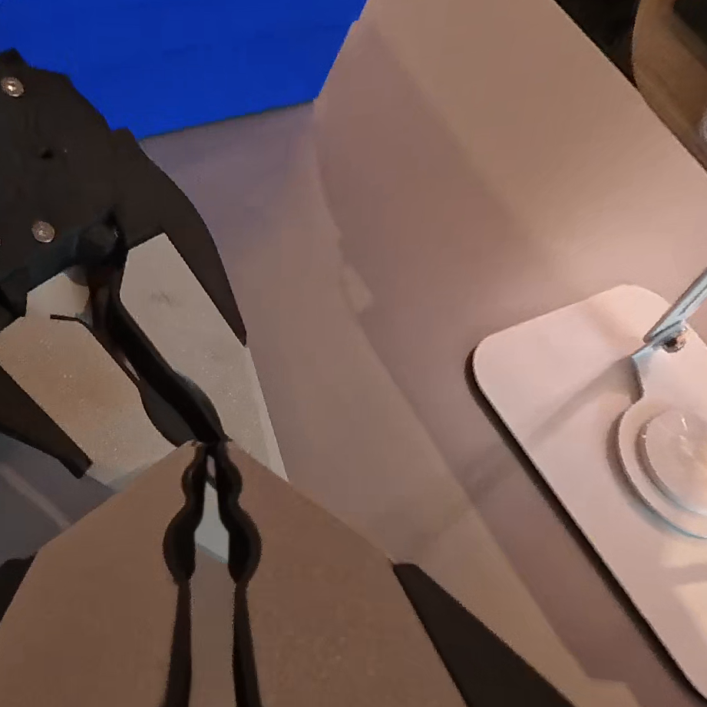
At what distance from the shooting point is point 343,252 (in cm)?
39.2

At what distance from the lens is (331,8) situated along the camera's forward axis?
40.4 cm

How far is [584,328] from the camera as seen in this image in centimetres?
42.4

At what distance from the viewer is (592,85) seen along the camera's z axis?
595 millimetres

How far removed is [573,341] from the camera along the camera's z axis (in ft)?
1.36

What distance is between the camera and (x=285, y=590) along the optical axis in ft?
0.28

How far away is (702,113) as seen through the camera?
0.28 m

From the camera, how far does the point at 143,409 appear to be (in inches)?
6.33
